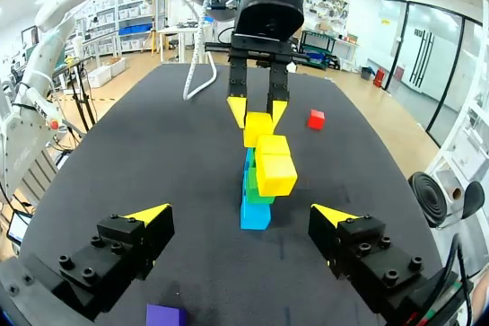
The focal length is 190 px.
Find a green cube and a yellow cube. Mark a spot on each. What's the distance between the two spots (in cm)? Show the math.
Green cube: at (253, 197), depth: about 19.2 cm
Yellow cube: at (258, 122), depth: about 21.4 cm
Gap in the image plane: about 8.0 cm
Depth gap = 21.4 - 19.2 = 2.2 cm
Distance = sqrt(gap in the image plane^2 + depth gap^2) = sqrt(8.0^2 + 2.2^2) = 8.3 cm
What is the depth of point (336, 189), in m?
0.267
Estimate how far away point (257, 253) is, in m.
0.183
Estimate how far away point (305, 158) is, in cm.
31.4
